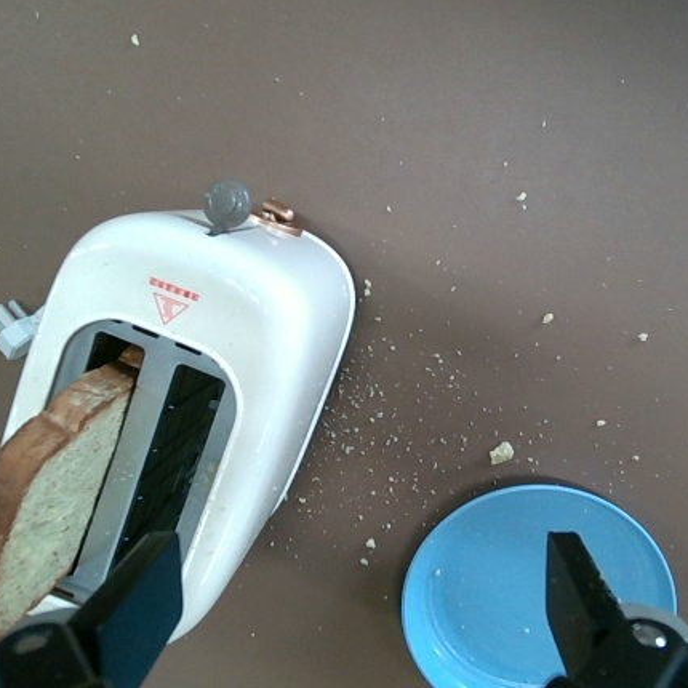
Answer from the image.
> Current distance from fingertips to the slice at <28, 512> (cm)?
15.9
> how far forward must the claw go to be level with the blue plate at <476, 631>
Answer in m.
0.293
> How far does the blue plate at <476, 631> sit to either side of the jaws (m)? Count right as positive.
+0.064
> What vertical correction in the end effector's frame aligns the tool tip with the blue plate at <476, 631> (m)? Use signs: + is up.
-0.211
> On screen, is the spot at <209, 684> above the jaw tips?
no
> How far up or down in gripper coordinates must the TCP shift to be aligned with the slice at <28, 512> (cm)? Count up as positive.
-2.4
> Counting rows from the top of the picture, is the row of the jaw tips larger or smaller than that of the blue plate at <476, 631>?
smaller
